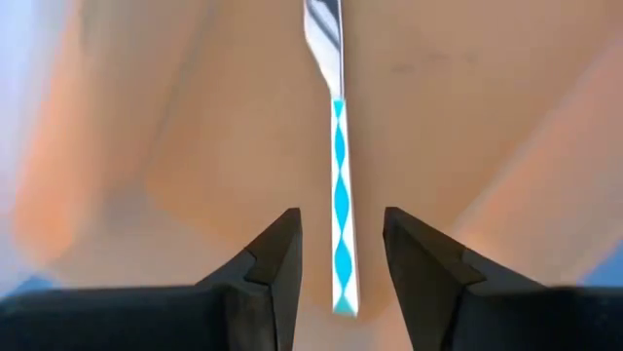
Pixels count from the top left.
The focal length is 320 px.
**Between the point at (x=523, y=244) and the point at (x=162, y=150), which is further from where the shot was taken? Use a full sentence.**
Measured from the camera, the farther of the point at (x=162, y=150) and the point at (x=523, y=244) is the point at (x=162, y=150).

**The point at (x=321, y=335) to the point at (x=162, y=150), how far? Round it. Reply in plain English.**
Straight-line distance, the point at (x=321, y=335) to the point at (x=162, y=150): 0.15 m.

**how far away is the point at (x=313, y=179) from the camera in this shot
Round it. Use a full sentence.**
The point at (x=313, y=179) has a depth from the camera of 0.17 m.

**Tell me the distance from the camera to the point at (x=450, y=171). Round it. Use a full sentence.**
The camera is separated from the point at (x=450, y=171) by 0.16 m.

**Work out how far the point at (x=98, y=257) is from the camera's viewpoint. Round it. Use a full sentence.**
In this image, the depth of the point at (x=98, y=257) is roughly 0.21 m.

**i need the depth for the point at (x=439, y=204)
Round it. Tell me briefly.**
The point at (x=439, y=204) is at a depth of 0.16 m.

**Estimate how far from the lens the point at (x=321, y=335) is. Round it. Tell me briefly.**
The point at (x=321, y=335) is at a depth of 0.19 m.

